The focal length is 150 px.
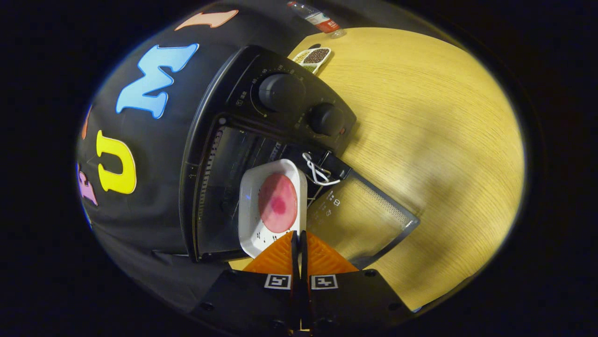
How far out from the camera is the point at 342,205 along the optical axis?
181 millimetres

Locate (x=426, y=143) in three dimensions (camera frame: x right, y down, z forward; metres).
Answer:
(0.141, -0.035, 0.126)

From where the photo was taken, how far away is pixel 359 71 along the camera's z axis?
212 mm

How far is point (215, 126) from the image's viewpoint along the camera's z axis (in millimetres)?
92

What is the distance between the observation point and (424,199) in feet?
0.389

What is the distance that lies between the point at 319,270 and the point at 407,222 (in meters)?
0.106

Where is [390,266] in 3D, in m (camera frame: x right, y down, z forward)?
(0.107, 0.134, 0.122)

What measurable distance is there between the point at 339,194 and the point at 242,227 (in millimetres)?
154

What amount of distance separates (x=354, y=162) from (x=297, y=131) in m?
0.102

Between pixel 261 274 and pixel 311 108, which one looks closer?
pixel 261 274

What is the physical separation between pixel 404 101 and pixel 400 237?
19.6 centimetres

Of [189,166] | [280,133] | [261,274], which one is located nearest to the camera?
[261,274]

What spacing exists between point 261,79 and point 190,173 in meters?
0.104

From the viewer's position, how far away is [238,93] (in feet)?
0.283

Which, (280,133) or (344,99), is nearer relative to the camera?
(280,133)

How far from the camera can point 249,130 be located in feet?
0.372

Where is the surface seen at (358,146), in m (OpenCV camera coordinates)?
(0.079, -0.039, 0.202)

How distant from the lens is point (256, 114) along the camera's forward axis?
0.352 ft

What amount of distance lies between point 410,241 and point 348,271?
0.105m

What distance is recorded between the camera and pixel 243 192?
0.204m

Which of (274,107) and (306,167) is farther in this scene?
(306,167)

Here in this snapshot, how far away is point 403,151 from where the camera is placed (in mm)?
149

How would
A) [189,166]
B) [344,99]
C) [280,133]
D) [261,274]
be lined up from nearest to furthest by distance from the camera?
[261,274] → [189,166] → [280,133] → [344,99]
